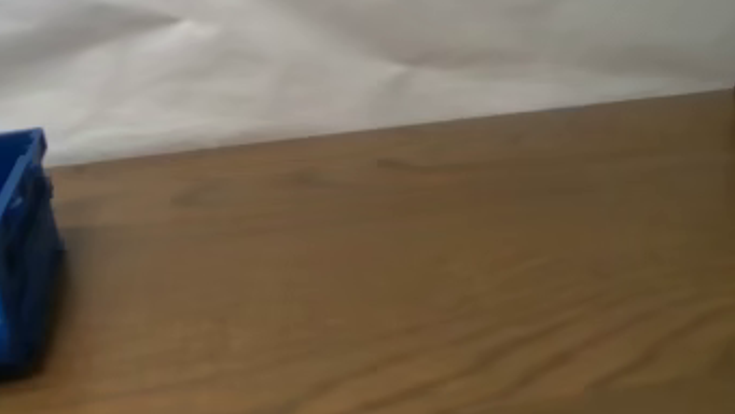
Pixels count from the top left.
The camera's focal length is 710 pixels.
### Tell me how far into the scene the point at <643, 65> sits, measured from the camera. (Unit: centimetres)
67.0 centimetres

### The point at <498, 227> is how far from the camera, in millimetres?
487 millimetres

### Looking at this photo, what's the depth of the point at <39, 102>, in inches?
21.9 inches

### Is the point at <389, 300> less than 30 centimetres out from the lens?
No

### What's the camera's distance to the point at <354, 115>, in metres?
0.626 metres

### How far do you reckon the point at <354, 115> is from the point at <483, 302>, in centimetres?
26.5 centimetres

